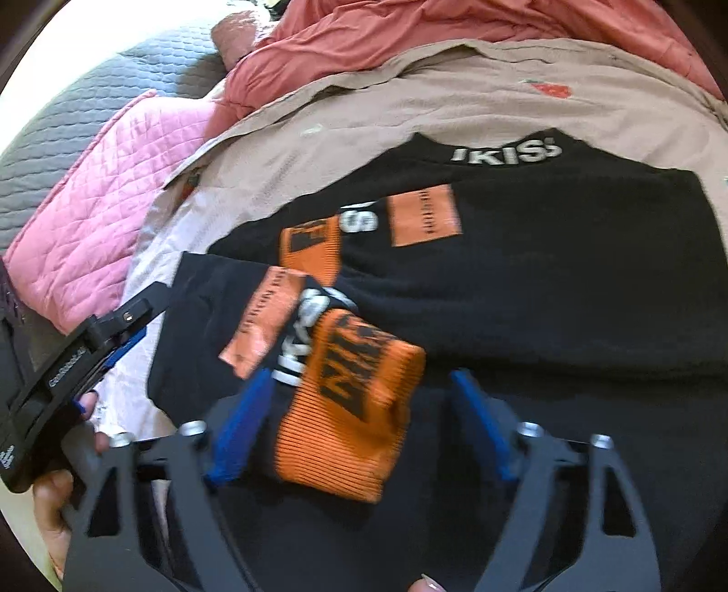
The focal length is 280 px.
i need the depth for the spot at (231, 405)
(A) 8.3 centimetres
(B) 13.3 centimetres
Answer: A
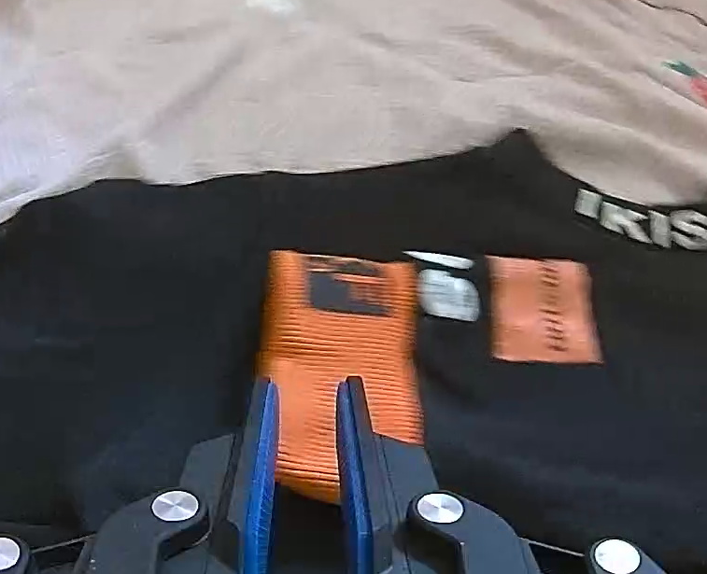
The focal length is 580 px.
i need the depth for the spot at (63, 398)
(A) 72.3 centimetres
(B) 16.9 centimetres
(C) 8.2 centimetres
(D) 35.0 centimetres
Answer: B
